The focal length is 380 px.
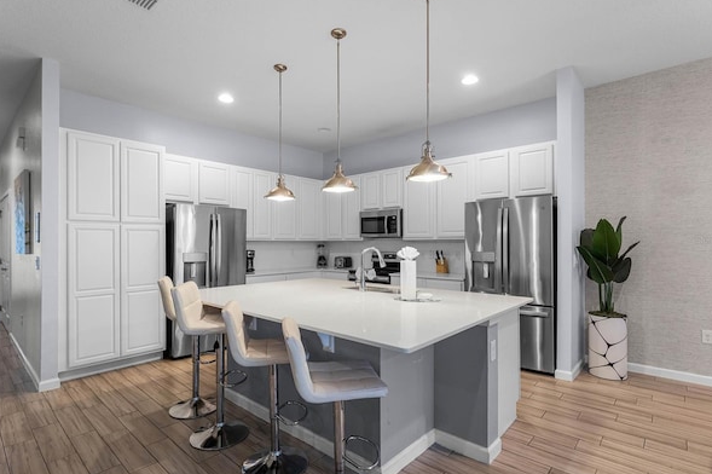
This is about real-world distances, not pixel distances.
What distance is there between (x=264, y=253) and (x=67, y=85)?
3.12 metres

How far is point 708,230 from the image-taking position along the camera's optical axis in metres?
3.42

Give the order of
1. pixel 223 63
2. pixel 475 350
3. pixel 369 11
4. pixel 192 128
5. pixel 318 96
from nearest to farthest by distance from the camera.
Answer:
pixel 475 350, pixel 369 11, pixel 223 63, pixel 318 96, pixel 192 128

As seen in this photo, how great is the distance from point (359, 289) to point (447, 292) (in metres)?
0.72

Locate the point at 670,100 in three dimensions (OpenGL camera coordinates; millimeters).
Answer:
(2951, 1278, -3612)

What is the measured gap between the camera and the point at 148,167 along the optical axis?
162 inches

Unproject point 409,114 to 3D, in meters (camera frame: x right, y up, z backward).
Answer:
(0.68, 1.57, -4.87)

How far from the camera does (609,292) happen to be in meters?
3.68

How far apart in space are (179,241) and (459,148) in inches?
146

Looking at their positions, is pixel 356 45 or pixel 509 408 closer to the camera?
pixel 509 408

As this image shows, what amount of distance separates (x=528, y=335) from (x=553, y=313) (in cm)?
33

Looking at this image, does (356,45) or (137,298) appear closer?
(356,45)

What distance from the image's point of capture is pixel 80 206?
362cm

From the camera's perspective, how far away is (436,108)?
4.63 m

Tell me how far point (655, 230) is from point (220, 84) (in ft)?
14.8

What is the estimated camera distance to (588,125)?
4.06m

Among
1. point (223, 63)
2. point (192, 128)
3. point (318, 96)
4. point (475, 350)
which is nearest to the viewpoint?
point (475, 350)

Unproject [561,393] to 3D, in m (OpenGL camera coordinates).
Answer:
(1.75, -1.34, -3.26)

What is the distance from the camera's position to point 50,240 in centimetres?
334

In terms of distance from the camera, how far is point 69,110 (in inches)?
159

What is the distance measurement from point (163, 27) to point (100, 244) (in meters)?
2.19

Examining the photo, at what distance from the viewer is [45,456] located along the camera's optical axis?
7.53 feet

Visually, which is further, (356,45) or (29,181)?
(29,181)
